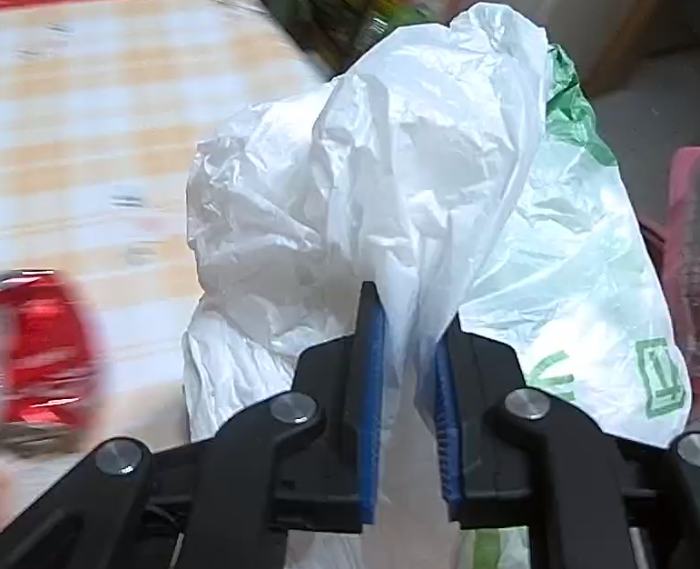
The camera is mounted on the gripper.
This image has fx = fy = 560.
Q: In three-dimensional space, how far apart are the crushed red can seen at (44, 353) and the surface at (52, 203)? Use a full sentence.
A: From the crushed red can seen at (44, 353) to the surface at (52, 203) it is 0.143 m.
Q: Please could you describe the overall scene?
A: A black gripper with blue pads is positioned around part of a crumpled white plastic bag with green markings. A checked tablecloth in white and pale orange lies to the left, with a shiny red object at the left edge. Part of a pink object can be seen at the right edge.
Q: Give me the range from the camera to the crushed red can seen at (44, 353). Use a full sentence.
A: The camera depth at the crushed red can seen at (44, 353) is 0.272 m.
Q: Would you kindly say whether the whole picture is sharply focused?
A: No, some areas are soft, and the red object at the left edge is noticeably blurred.
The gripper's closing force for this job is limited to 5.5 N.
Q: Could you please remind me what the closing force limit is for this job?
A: The closing force limit is 5.5 N.
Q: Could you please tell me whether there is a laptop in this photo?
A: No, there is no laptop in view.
